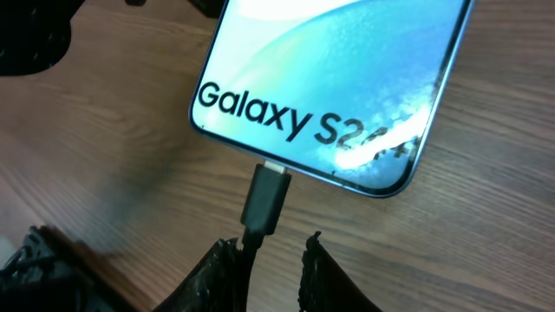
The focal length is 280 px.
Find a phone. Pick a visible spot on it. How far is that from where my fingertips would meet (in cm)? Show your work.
Where the fingertips would meet: at (274, 258), depth ≈ 9.5 cm
Phone: at (321, 86), depth ≈ 8.2 cm
Forward = object depth − fingertip depth = 8.2 − 9.5 = -1.3 cm
Right of the fingertips ≈ 1.4 cm
Down from the fingertips ≈ -5.5 cm
Straight-line distance = √(forward² + right² + down²) = √((-1.3)² + 1.4² + (-5.5)²) = 5.8 cm
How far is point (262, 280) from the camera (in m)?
0.286
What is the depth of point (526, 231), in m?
0.215
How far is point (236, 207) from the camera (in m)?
0.316
